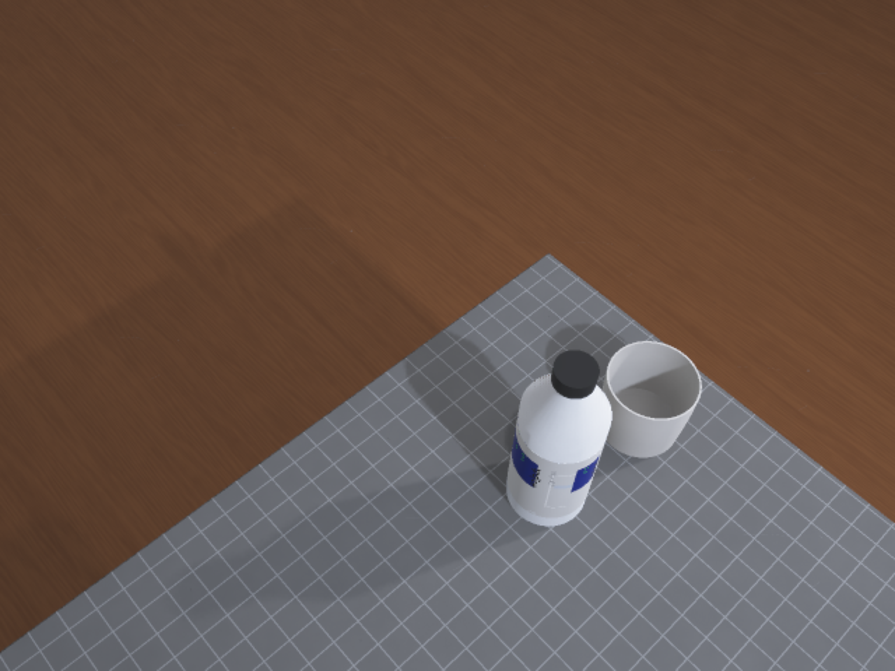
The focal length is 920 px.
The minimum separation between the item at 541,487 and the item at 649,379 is 3.4 centimeters.
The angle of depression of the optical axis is 54°.
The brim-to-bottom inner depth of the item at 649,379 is 6.2 centimeters.
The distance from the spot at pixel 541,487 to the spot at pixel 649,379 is 16.7 centimeters.
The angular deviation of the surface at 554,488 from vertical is 0°.
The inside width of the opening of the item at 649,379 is 7.1 centimeters.
